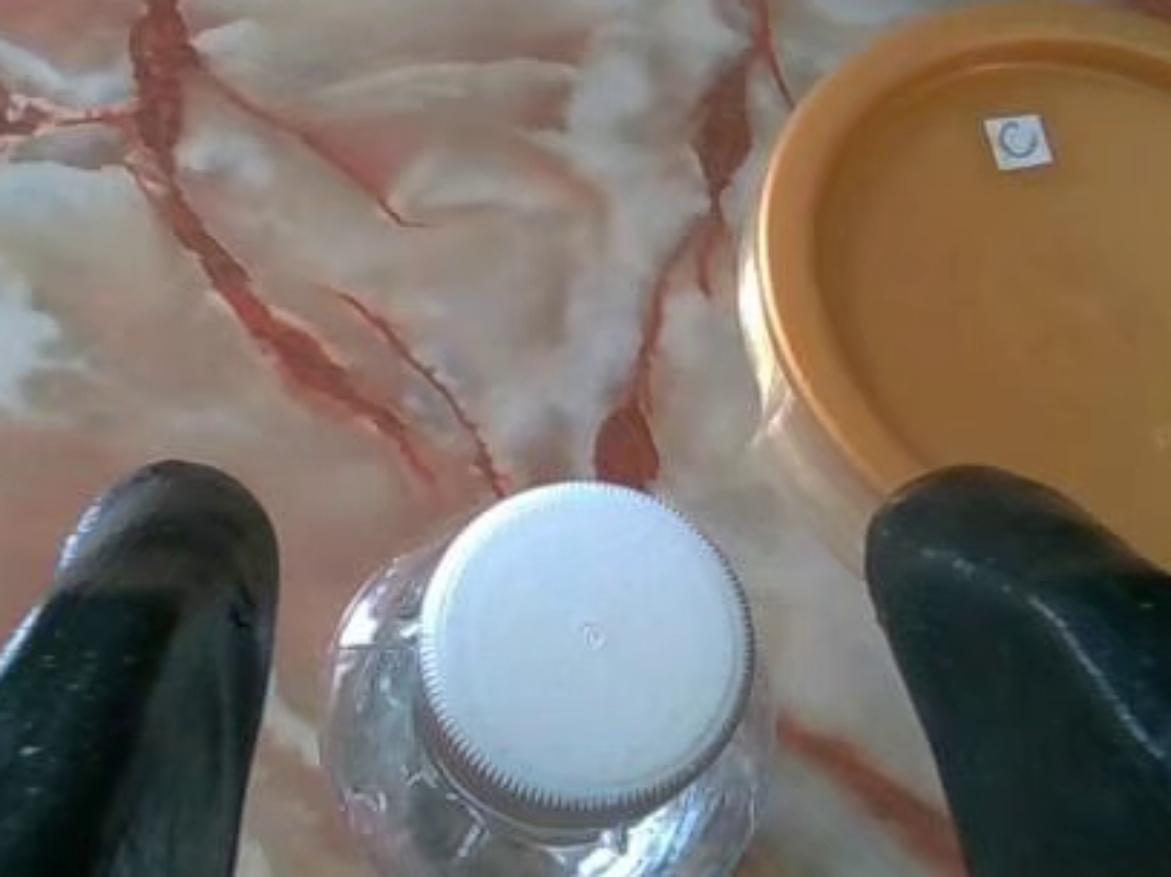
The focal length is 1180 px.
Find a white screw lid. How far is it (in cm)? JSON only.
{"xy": [585, 622], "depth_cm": 10.2}
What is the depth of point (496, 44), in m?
0.303
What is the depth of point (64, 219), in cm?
27.6
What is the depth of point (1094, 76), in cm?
23.9
